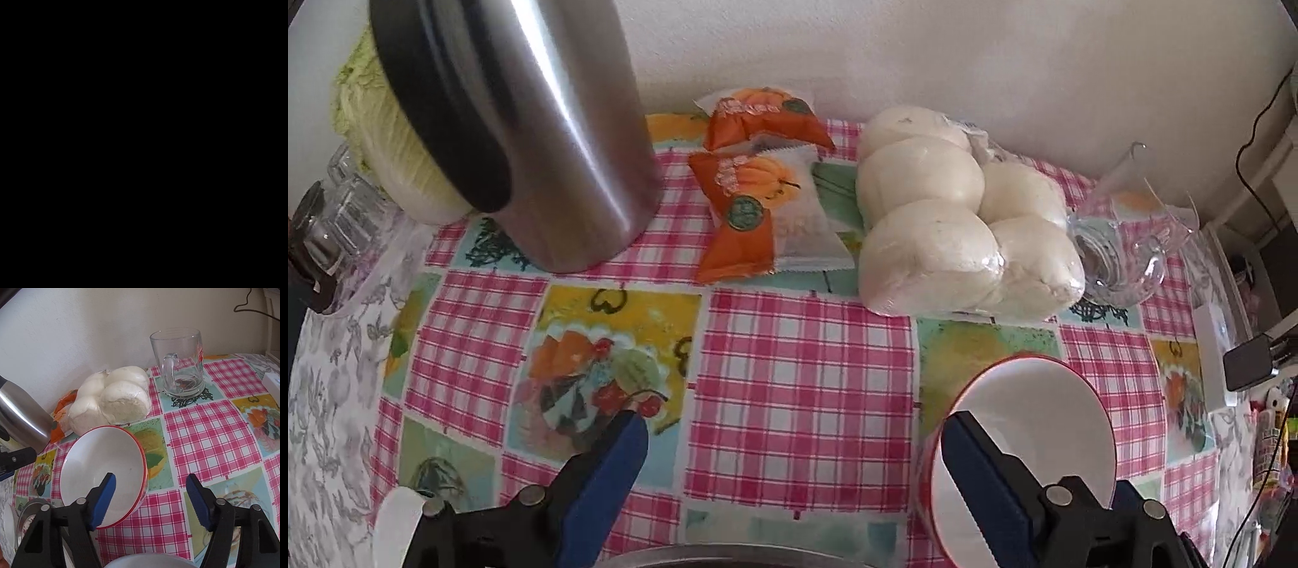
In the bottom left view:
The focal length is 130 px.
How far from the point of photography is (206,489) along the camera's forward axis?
78 millimetres

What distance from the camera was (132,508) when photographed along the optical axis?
0.307 ft

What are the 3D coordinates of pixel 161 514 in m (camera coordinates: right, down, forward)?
(0.024, 0.104, 0.133)

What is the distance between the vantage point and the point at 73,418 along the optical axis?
0.651ft

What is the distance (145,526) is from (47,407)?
1.699ft

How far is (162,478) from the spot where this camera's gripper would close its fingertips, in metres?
0.04

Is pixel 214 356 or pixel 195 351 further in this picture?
pixel 214 356

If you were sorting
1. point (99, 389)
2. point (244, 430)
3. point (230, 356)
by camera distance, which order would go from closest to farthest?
point (244, 430), point (99, 389), point (230, 356)

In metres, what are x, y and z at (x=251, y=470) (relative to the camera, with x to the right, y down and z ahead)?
(0.144, 0.051, 0.119)

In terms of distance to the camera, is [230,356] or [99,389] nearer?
[99,389]

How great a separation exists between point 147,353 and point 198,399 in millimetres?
224

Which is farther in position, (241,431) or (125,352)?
(125,352)

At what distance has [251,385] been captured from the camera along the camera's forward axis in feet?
0.64

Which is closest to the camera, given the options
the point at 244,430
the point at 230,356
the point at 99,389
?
the point at 244,430

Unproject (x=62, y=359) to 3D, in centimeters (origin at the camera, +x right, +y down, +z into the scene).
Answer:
(-23.7, -21.1, 31.1)

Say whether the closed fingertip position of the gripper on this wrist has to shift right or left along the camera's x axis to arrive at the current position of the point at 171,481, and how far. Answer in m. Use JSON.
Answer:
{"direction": "right", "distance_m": 0.028}

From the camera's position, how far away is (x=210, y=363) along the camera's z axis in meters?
0.27

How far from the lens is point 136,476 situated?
0.16 meters

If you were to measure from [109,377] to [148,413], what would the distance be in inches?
3.83

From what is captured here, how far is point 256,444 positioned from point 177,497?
137 mm

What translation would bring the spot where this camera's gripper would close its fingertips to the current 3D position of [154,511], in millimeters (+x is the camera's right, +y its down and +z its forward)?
(6, 54, 13)

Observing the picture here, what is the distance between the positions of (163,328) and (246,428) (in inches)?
12.45

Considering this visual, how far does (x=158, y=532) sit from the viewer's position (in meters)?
0.12

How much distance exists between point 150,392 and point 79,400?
144 mm

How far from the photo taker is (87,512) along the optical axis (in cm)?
6.4

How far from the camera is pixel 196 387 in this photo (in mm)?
214

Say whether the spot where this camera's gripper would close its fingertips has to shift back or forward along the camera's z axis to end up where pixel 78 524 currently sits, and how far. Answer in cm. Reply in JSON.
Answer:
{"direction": "back", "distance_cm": 7.4}
